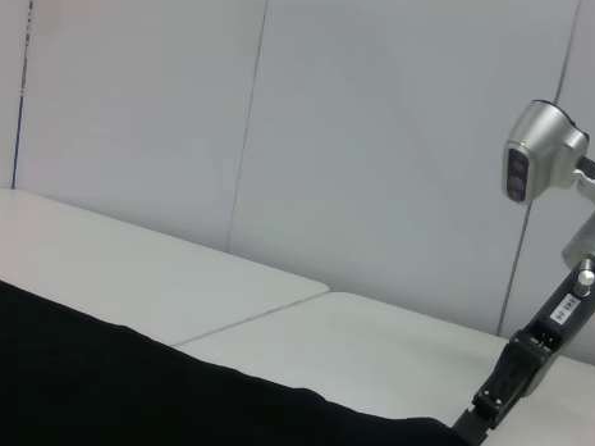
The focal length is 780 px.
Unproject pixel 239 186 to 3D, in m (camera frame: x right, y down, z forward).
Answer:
(-0.077, -0.049, 1.040)

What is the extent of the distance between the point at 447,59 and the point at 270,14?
23.3cm

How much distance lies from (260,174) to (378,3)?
0.844ft

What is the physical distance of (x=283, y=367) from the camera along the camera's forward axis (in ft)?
2.198

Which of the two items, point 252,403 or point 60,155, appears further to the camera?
point 60,155

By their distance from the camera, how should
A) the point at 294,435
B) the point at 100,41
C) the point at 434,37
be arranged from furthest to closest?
the point at 100,41, the point at 434,37, the point at 294,435

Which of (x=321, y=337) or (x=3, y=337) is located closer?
(x=3, y=337)

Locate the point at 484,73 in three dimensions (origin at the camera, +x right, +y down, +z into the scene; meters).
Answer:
(0.210, -0.168, 0.903)

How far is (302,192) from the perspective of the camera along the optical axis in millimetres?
1006

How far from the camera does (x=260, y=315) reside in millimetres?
805

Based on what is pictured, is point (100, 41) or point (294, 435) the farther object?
point (100, 41)

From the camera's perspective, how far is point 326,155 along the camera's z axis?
98.7 cm

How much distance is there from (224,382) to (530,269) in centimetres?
44.6

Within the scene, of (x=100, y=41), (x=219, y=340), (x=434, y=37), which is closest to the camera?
(x=219, y=340)

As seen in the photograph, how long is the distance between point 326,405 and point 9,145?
76.4 centimetres

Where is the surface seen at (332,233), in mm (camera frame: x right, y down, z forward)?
(44, 14, 996)

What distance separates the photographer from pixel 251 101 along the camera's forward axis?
102.0 centimetres

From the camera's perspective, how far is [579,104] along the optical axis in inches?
34.15

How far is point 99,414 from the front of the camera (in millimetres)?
512

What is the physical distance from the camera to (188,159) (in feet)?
3.491

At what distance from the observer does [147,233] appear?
1.066 metres

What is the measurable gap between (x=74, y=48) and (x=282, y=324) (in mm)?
564

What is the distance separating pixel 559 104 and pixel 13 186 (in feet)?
2.559
